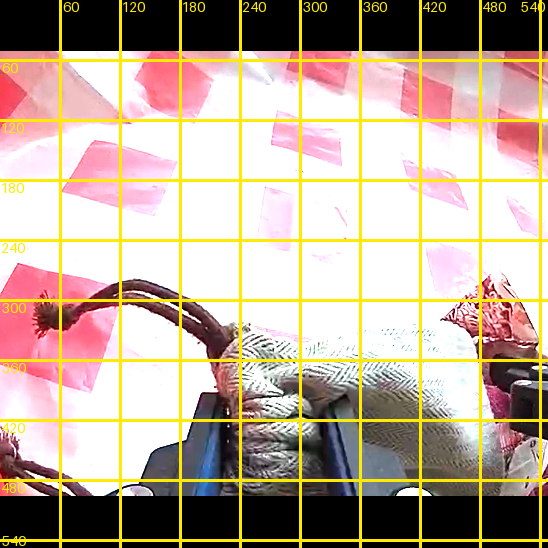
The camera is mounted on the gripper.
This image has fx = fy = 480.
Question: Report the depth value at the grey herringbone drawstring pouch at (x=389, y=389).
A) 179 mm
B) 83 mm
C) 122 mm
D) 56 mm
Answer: C)

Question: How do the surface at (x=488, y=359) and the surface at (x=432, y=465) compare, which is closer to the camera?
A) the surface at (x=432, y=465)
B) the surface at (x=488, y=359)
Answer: A)

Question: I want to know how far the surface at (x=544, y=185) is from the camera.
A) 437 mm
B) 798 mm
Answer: A)

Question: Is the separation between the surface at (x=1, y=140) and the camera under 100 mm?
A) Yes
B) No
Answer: B)

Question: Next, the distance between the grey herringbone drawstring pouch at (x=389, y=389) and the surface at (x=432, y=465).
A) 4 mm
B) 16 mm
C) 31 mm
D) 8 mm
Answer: C)

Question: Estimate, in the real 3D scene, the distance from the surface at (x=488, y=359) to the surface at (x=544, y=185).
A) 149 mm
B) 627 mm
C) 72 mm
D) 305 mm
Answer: D)

